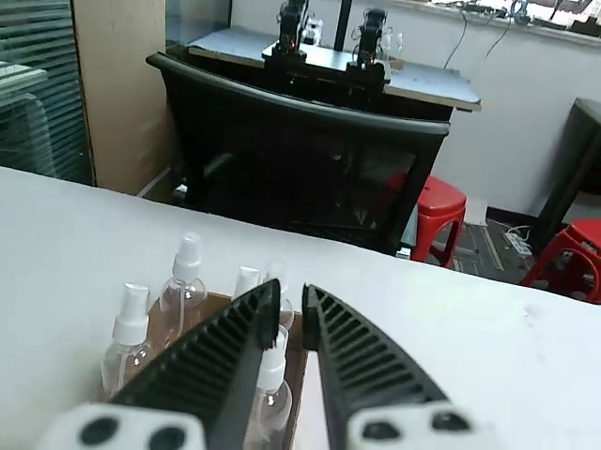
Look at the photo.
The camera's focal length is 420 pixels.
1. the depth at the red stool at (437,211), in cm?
152.8cm
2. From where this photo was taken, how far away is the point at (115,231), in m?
0.557m
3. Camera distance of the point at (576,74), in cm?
198.2cm
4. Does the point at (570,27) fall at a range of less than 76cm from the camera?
No
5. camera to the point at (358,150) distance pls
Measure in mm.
727mm
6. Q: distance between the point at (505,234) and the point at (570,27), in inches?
39.1in
